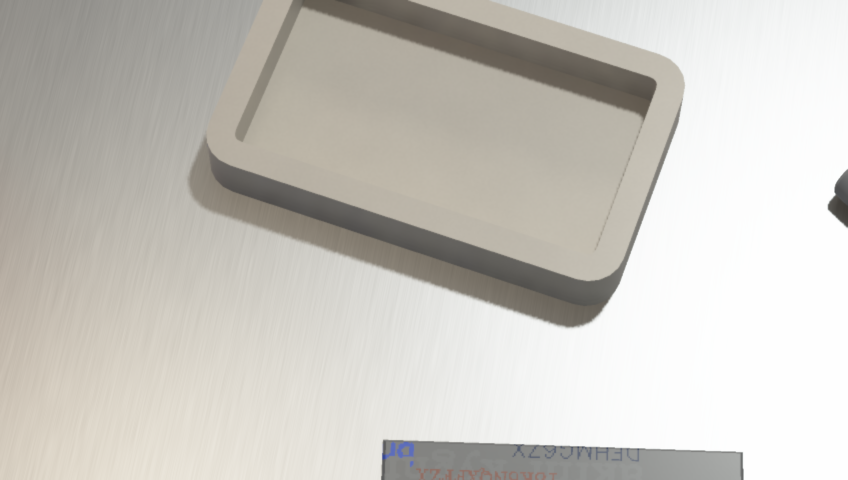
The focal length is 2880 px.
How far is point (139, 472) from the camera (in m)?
0.690
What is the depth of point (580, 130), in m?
0.727
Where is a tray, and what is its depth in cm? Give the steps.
Position in the image: (453, 134)
Edges: (239, 54), (653, 191)
Size in pixels = sqrt((653 - 239)^2 + (191 - 54)^2) = 436 px
True size ≈ 10.9 cm
Depth = focal length * true size / size in pixels = 2880 * 10.9 / 436 = 72.0 cm
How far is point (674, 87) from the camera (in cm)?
71.8
